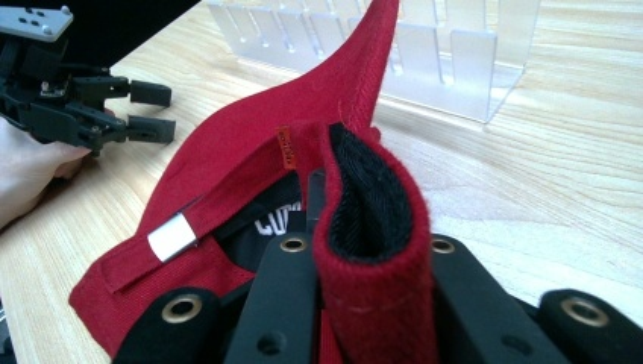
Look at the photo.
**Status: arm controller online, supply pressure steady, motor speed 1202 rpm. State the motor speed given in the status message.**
1202 rpm

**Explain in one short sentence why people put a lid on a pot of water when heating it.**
A lid traps heat so the water boils faster.

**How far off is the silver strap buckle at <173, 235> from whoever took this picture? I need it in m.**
0.214 m

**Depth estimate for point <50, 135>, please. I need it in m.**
0.263 m

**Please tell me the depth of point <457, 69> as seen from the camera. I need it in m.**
0.206 m

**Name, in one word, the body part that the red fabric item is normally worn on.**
Head

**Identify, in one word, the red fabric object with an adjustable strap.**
Cap

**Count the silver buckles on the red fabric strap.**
One buckle

